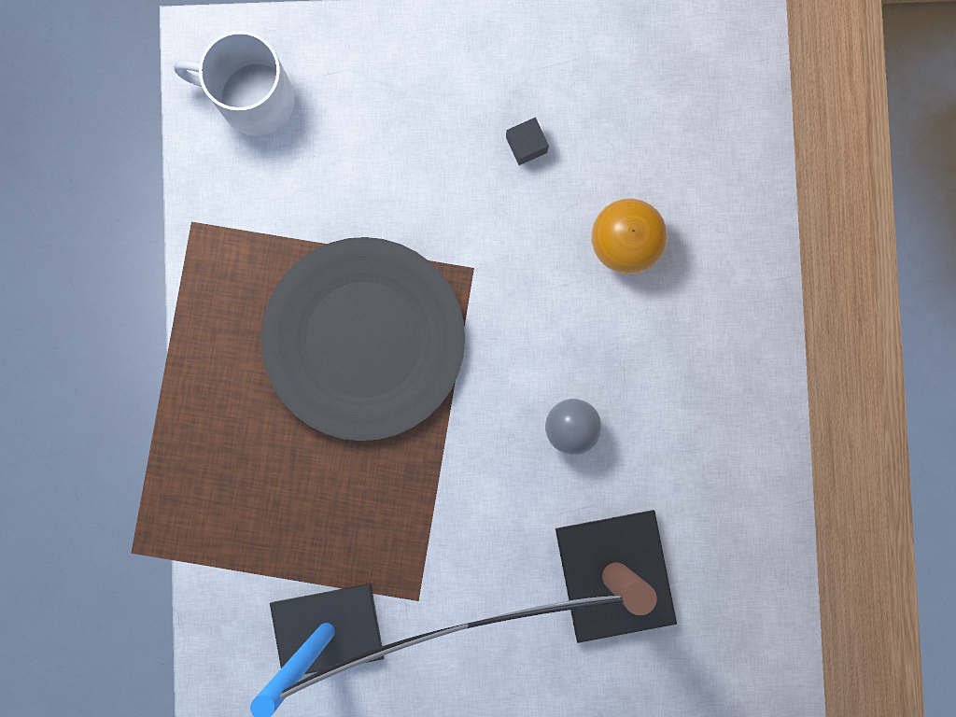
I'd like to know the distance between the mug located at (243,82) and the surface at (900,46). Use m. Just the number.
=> 1.42
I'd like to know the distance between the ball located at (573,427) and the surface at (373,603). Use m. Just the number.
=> 0.28
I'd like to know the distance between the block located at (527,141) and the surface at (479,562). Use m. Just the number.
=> 0.45
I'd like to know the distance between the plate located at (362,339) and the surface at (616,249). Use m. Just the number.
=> 0.29
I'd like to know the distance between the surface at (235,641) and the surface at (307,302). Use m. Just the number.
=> 0.37
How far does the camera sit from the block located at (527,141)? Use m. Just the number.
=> 1.39
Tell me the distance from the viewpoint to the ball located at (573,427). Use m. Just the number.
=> 1.34
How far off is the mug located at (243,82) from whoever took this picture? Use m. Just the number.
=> 1.42
